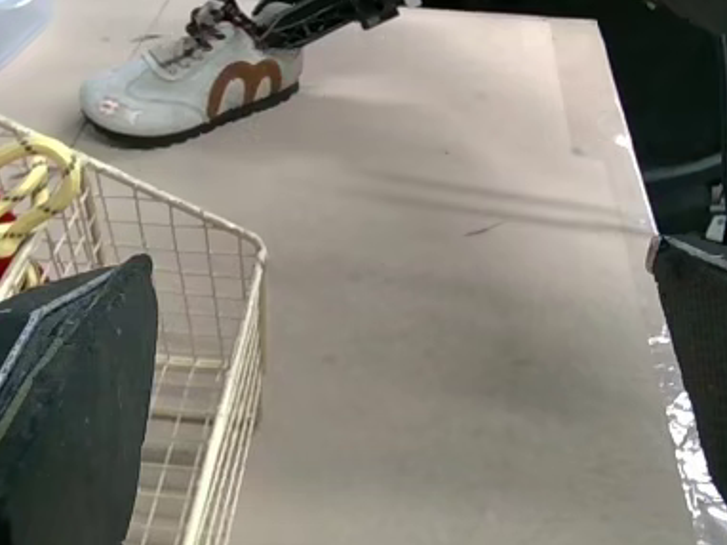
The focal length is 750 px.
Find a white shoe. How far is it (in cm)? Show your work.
Position in the image: (198, 80)
Edge pixels: (166, 43), (219, 124)
Apparent size = √((219 − 166)² + (124 − 43)²) = 97 px
Real size ≈ 6.4 cm
Depth = focal length × real size / apparent size = 750 × 6.4 / 97 = 49.5 cm
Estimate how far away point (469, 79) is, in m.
0.57
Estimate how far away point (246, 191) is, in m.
0.47
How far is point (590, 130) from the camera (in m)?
0.53
